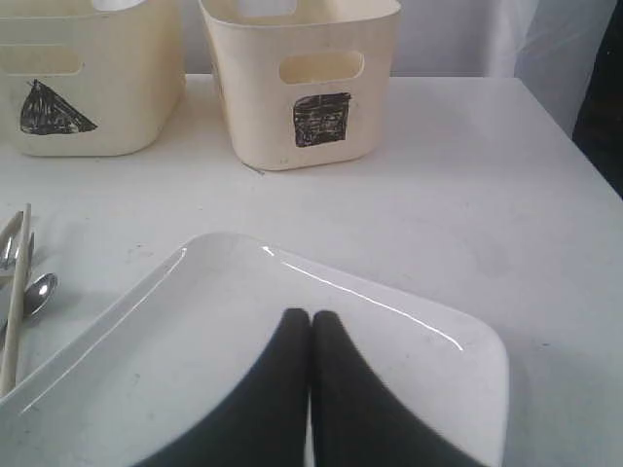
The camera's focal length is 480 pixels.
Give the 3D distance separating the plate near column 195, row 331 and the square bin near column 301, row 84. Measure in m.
0.237

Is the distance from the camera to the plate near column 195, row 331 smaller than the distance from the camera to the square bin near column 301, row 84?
yes

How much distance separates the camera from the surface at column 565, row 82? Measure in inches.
29.0

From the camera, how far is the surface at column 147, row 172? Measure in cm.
51.6

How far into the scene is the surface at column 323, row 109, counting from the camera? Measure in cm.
46.6

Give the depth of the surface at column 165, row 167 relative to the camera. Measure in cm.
52.3

